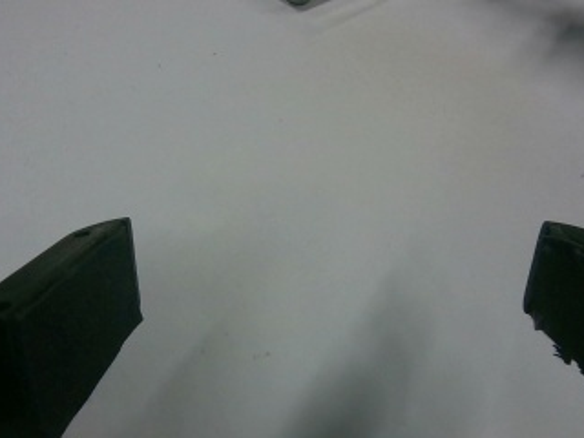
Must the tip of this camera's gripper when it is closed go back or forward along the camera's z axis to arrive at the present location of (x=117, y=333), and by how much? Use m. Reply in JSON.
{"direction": "back", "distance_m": 0.035}

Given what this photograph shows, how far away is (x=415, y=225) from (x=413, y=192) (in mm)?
20

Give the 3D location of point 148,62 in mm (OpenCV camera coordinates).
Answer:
(-74, -81, 205)

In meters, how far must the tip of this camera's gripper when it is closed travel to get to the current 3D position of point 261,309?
0.04

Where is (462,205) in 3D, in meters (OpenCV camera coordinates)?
(0.081, -0.006, 0.188)

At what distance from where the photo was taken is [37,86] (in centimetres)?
17.8

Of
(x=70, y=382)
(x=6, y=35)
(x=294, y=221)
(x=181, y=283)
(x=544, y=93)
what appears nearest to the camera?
(x=70, y=382)

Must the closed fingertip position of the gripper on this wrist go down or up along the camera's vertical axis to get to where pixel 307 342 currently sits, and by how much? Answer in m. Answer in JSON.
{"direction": "down", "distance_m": 0.033}

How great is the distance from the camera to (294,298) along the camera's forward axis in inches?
5.53

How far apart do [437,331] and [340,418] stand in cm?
5.0

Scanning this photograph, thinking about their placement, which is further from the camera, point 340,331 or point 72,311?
point 340,331

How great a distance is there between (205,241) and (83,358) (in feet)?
0.26

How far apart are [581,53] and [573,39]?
0.03m

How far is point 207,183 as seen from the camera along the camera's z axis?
0.538 feet

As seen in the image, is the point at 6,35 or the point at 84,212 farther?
the point at 6,35

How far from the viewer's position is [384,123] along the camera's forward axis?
215 mm

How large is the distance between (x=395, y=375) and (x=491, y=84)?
0.22 meters

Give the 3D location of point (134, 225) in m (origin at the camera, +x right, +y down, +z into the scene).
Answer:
(-0.058, 0.002, 0.145)

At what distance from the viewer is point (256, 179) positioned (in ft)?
0.56

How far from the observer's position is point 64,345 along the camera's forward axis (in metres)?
0.06

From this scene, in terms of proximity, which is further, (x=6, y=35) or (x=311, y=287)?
(x=6, y=35)

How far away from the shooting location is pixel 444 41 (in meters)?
0.29

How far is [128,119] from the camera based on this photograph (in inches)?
6.99

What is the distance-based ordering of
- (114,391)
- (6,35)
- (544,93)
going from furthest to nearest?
(544,93) > (6,35) > (114,391)

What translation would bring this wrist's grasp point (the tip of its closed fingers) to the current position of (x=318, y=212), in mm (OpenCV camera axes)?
(1, -10, 53)

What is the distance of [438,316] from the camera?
5.82 inches
